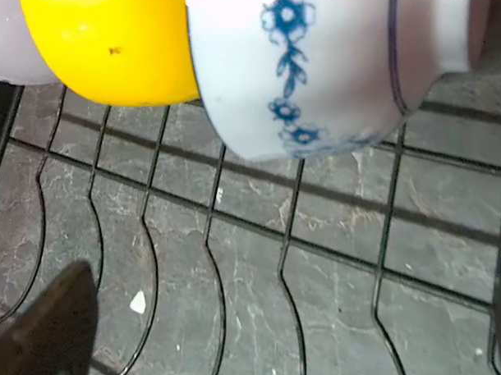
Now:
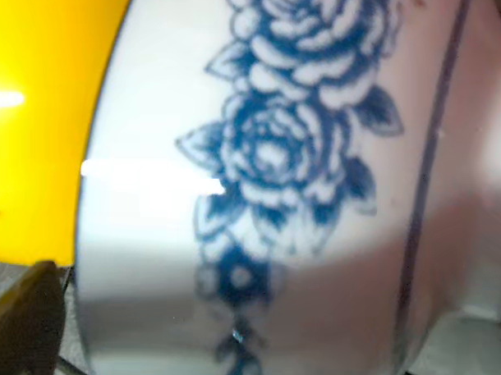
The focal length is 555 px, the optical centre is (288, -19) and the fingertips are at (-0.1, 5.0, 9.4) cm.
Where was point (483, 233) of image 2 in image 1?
out of view
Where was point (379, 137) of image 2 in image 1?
out of view
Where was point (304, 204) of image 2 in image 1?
out of view
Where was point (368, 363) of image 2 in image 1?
[375, 76]
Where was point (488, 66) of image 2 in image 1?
out of view
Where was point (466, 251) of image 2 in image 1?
[432, 4]
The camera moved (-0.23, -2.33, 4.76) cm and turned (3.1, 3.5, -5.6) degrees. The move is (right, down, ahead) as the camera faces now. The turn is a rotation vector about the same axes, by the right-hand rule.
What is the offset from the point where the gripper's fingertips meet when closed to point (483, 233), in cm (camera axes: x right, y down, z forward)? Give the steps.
Same point in image 1: out of view, so can't triangulate
Depth ≈ 8.7 cm
Right of the camera ≈ 3.0 cm
Down from the camera ≈ 3.7 cm
From the fingertips = (right, down, depth) - fingertips = (3.0, 3.7, 8.7) - (-0.1, 5.0, 9.4) = (3.1, -1.3, -0.7) cm
Would the fingertips close on that exact spot? maybe
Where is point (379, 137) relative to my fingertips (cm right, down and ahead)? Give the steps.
Same point in image 1: out of view, so can't triangulate
Depth ≈ 7.5 cm
Right of the camera = (x - centre x) * depth / focal length = (379 - 288) * 7.5 / 555 = 1.2 cm
Down from the camera = (y - centre y) * depth / focal length = (137 - (-19)) * 7.5 / 555 = 2.1 cm
From the fingertips = (right, down, depth) - fingertips = (1.2, 2.1, 7.5) - (-0.1, 5.0, 9.4) = (1.3, -2.9, -1.9) cm
Would the fingertips close on that exact spot? no
